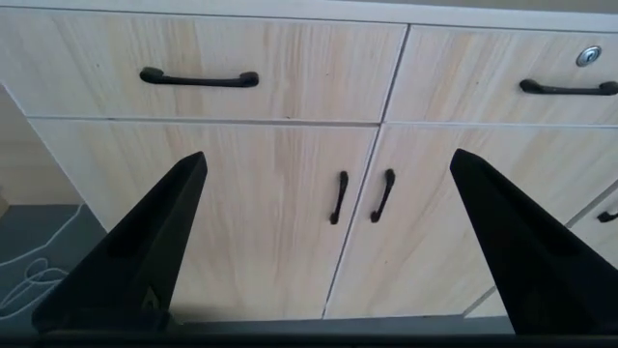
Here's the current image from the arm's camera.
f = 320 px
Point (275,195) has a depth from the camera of 57.0 centimetres.
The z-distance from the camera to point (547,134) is 52.6 centimetres.
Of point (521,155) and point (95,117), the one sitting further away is point (521,155).
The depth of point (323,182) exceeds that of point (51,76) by 19.0 centimetres.
